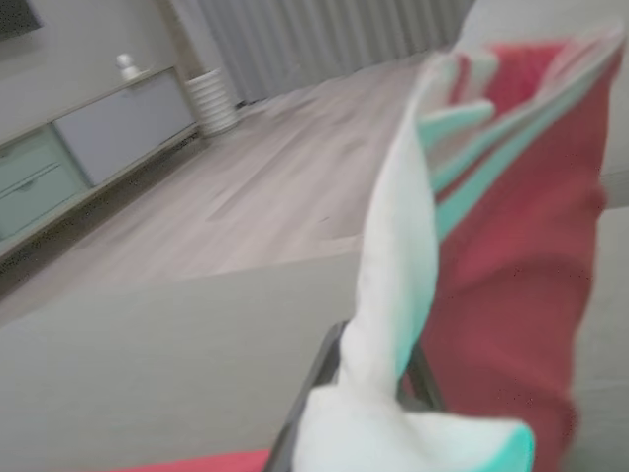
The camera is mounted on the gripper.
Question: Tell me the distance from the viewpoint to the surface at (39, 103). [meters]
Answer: 2.56

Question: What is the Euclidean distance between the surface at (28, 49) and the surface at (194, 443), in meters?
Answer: 2.85

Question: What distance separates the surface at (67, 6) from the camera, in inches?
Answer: 111

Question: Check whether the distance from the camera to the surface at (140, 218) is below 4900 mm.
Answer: Yes

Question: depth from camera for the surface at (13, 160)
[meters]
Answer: 2.10

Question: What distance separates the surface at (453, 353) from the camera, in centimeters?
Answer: 12

